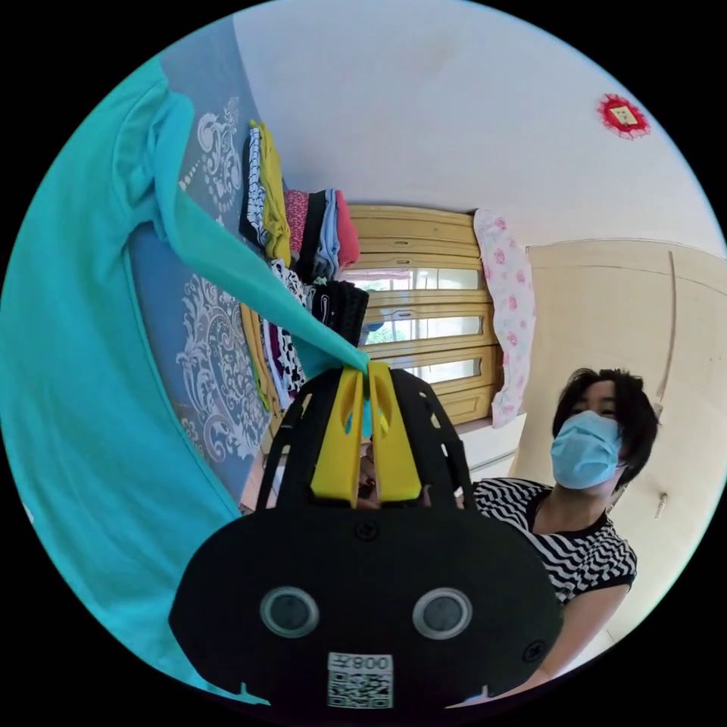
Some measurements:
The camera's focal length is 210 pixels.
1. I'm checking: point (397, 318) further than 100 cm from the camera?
yes
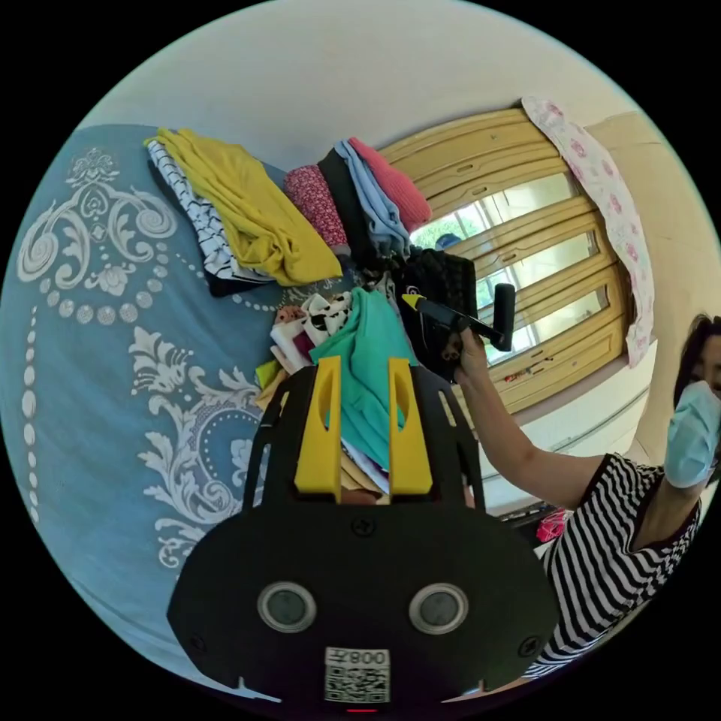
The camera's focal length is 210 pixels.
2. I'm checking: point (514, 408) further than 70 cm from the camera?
yes
